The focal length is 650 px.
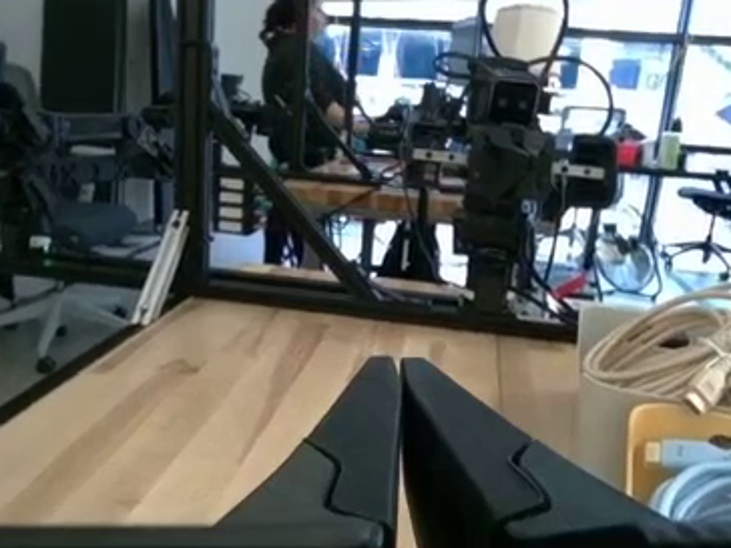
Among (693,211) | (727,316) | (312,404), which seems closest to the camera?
(727,316)

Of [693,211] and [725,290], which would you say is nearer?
[725,290]

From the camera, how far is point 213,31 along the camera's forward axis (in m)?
0.758

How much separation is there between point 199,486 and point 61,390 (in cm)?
19.4

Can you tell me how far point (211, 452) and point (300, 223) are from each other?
37.3cm

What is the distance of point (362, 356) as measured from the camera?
66.6 cm

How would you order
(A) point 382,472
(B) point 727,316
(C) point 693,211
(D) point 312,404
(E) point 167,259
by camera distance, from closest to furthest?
(A) point 382,472 → (B) point 727,316 → (D) point 312,404 → (E) point 167,259 → (C) point 693,211

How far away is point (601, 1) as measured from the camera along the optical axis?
4.018m

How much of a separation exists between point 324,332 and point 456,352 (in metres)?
0.147

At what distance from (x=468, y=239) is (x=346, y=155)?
1.365 metres

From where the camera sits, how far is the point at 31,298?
3.062m

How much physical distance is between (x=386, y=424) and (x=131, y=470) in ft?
1.319

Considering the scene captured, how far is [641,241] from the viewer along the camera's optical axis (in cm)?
374.6

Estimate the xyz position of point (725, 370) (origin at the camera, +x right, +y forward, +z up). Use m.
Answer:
(0.230, 0.419, -0.062)

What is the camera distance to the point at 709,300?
49.3 centimetres

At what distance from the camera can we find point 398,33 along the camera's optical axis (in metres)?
3.886

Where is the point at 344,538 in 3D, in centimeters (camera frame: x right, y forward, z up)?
(-0.1, 3.6, -1.5)

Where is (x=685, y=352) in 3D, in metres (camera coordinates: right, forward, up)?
(0.217, 0.444, -0.053)

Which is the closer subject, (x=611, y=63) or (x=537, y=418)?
(x=537, y=418)

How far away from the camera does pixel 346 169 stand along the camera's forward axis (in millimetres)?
2187

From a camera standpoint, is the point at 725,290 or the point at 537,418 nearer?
the point at 725,290

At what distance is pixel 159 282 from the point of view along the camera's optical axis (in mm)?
741

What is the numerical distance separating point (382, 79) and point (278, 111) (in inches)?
75.33
